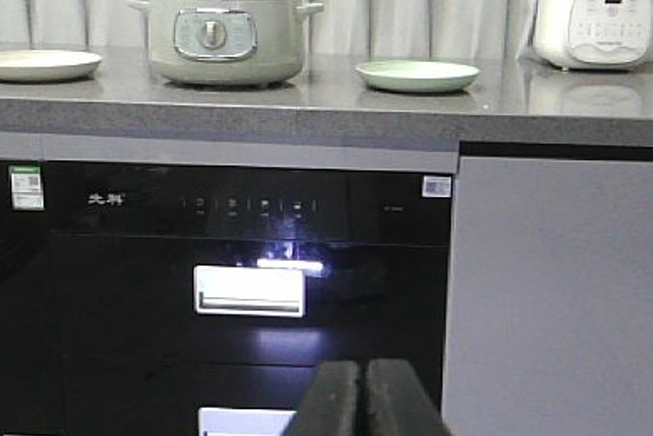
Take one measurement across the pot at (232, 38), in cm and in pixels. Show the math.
Physical size ≈ 22.8 cm
Edge pixels: (150, 36), (303, 40)
Size in pixels = √((303 - 150)² + (40 - 36)²) = 153 px
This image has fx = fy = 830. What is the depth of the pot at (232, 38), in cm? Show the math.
Distance = focal length × physical size / size in pixels = 830 × 22.8 / 153 = 123.7 cm
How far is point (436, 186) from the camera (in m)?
1.198
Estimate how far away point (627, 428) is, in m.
1.309
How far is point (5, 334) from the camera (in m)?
1.254
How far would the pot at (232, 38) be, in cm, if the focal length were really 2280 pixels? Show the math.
Distance = focal length × physical size / size in pixels = 2280 × 22.8 / 153 = 339.8 cm
